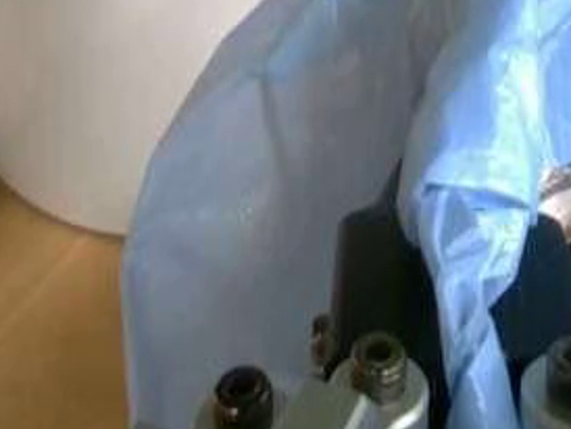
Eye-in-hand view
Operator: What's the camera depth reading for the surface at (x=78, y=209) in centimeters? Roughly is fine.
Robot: 50
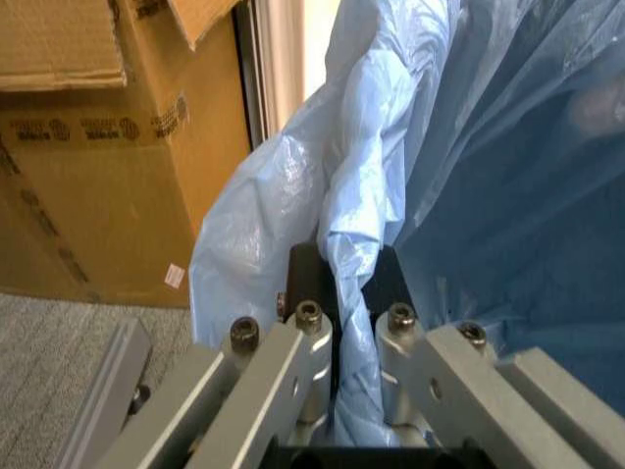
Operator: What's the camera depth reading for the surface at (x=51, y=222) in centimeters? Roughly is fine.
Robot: 52
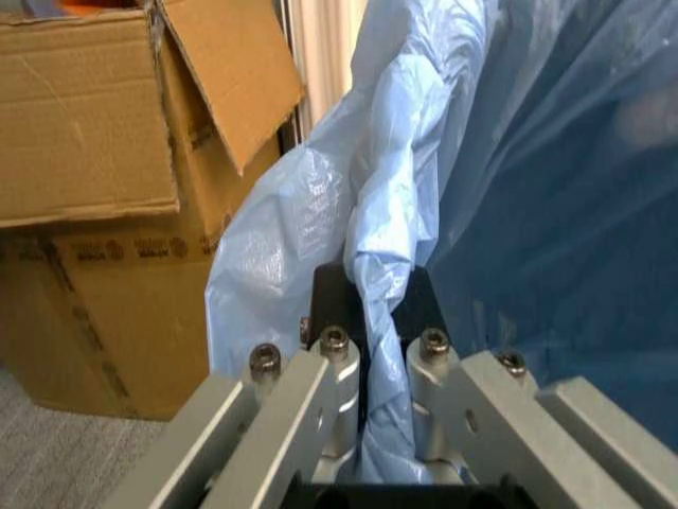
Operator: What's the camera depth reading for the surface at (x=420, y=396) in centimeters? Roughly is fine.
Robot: 9
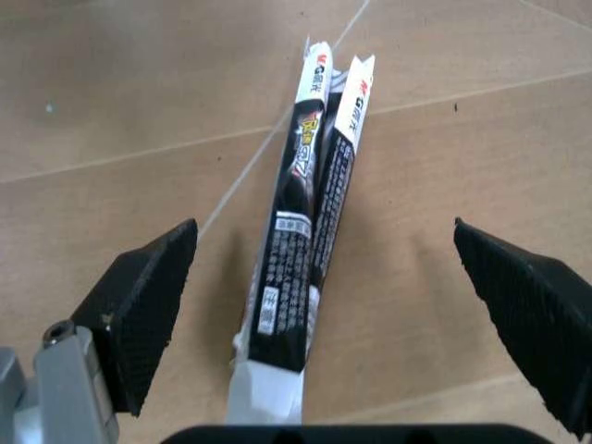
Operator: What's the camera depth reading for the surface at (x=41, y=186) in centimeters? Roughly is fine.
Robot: 20
